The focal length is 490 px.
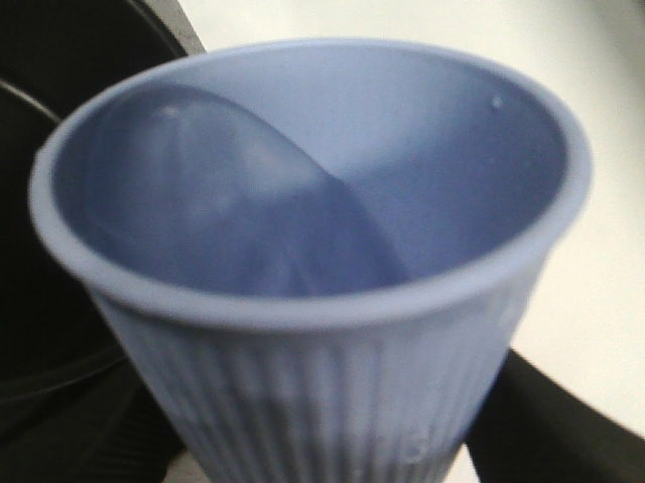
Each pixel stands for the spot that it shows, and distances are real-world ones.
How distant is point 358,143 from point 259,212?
1.22 inches

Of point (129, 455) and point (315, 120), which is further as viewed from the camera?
point (315, 120)

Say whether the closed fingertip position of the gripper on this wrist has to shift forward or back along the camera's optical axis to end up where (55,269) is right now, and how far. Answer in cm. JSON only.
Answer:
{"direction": "forward", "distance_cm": 15.1}

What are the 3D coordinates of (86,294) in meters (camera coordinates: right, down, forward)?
(-0.132, 0.035, 0.273)

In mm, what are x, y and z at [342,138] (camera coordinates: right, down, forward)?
(4, -23, 122)

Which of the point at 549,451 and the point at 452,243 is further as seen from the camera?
the point at 452,243

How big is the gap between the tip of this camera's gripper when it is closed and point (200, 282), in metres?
0.037

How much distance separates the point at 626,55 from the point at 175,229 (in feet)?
1.018

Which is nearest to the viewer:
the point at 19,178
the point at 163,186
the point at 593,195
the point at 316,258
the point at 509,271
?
the point at 509,271

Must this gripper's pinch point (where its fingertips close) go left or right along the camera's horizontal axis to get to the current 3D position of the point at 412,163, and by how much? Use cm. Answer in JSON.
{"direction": "right", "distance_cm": 2.0}

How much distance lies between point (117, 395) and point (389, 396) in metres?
0.048

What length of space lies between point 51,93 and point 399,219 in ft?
0.703

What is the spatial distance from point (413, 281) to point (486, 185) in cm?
2.6

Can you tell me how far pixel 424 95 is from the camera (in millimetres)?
108

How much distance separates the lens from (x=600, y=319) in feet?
1.121

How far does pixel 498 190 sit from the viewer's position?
0.096m

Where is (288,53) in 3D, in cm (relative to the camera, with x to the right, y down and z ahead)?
(-0.8, -4.0, 11.1)

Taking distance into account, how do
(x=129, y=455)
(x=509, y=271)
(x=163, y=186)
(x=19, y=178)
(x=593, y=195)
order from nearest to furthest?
(x=509, y=271)
(x=129, y=455)
(x=163, y=186)
(x=19, y=178)
(x=593, y=195)

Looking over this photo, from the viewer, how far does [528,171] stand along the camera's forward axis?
8.6 centimetres

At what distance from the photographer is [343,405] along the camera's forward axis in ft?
0.211

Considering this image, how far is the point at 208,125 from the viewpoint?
11.1cm

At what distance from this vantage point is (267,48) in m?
0.110

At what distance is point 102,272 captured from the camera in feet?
0.186

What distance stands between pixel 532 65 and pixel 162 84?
0.291 metres

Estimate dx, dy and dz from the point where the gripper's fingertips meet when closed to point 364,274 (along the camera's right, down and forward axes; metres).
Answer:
(0.010, -0.019, 0.025)

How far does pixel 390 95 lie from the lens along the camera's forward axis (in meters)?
0.113
